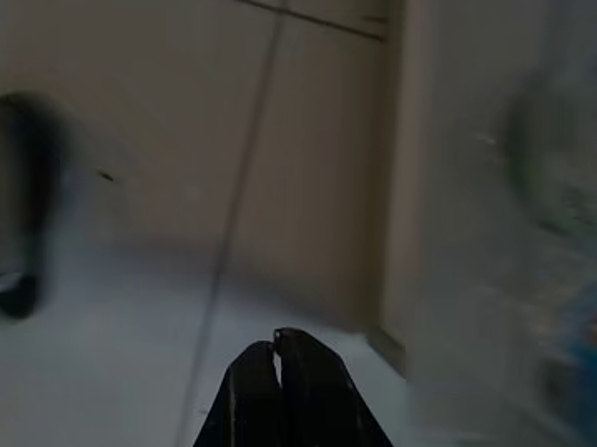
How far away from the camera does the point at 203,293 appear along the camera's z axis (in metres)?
0.661

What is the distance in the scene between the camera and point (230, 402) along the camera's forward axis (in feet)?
0.289

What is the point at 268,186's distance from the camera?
0.662 m

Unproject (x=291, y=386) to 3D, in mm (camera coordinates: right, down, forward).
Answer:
(-1, 21, 88)

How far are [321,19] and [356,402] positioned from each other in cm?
60.6

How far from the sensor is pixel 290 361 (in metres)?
0.092

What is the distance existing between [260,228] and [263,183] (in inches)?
1.76

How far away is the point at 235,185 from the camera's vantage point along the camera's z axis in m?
0.653

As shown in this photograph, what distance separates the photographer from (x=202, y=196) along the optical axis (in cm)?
64.5

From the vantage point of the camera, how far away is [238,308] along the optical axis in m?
0.674

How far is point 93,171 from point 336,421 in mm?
567

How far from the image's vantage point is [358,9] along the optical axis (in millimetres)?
657

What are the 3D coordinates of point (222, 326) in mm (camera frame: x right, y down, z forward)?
(-78, 104, 673)

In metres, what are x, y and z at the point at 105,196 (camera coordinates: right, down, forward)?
(-0.181, -0.025, 0.615)

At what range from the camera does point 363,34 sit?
66.4 cm
